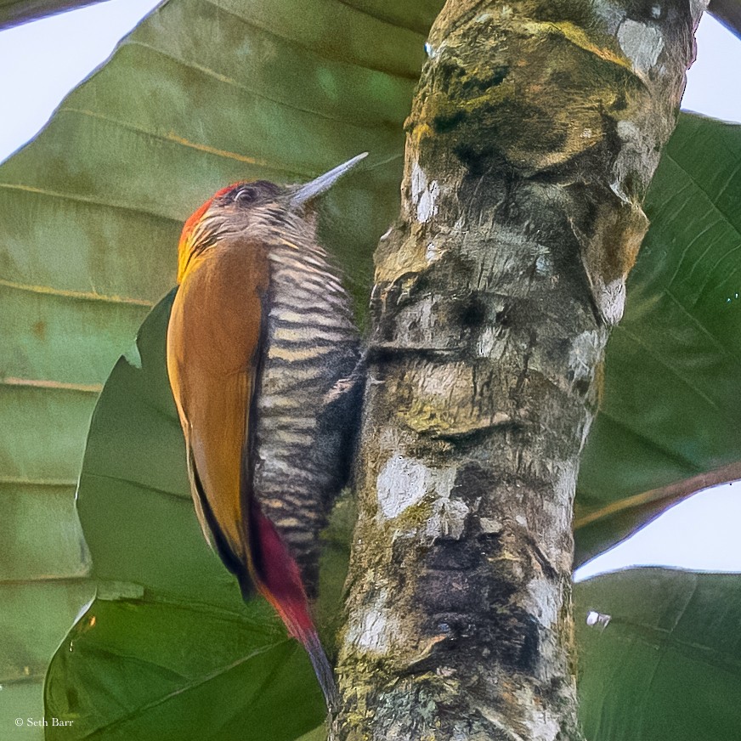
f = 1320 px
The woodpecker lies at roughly 14.8 inches from the camera.
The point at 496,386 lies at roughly 10.7 inches from the camera.
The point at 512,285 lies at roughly 10.9 inches from the camera.
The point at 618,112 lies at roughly 11.1 inches from the camera.
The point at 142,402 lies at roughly 15.7 inches from the camera.
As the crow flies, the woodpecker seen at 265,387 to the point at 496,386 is 4.6 inches.
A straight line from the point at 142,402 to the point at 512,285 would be 6.3 inches long.
